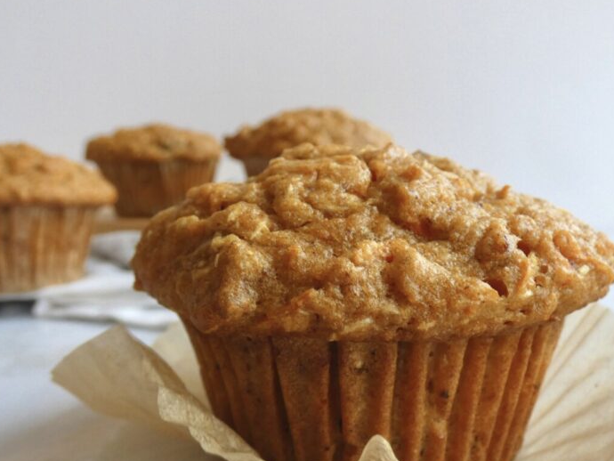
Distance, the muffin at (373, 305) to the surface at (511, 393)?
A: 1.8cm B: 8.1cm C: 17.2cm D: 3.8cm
D
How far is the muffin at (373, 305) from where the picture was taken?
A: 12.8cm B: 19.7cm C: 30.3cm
B
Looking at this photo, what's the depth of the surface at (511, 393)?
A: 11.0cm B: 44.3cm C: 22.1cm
C
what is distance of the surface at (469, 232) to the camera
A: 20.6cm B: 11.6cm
A
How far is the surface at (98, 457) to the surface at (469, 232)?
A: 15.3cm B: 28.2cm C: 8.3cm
C
